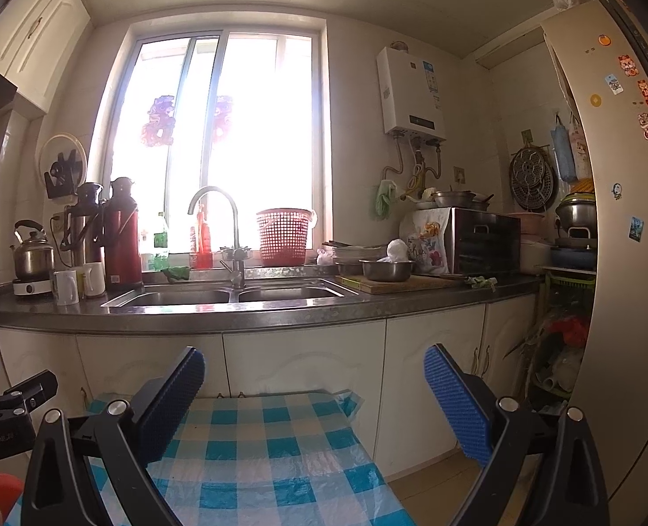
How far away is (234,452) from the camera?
0.371m

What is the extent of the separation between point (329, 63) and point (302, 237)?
0.935 meters

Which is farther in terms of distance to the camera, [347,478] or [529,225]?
[529,225]

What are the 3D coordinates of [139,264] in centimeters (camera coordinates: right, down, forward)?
(-69.3, 0.1, 85.7)

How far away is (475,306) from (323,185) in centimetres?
85.6

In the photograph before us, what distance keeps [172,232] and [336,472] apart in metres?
1.136

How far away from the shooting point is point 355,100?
117.5 centimetres

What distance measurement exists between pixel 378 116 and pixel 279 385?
1.253 m

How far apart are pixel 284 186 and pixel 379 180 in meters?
0.448

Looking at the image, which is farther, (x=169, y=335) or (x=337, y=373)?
(x=337, y=373)

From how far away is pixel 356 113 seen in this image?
1.179 m

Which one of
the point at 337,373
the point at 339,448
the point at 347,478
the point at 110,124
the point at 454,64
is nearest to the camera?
the point at 347,478

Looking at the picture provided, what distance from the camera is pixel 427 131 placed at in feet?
3.824

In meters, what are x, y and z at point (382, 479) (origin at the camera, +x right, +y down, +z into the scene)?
(0.092, 0.327, 0.310)

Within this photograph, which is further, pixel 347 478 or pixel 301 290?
pixel 301 290

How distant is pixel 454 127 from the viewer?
133.4 centimetres

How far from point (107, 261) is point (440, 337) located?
3.770 feet

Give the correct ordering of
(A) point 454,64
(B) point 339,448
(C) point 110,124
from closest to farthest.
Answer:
(B) point 339,448 < (C) point 110,124 < (A) point 454,64

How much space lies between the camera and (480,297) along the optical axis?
76.6 cm

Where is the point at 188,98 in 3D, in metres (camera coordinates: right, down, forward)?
(-0.678, -0.841, 1.073)

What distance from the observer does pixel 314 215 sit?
3.651 feet

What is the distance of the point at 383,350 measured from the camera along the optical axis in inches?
26.89

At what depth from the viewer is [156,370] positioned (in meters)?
0.514
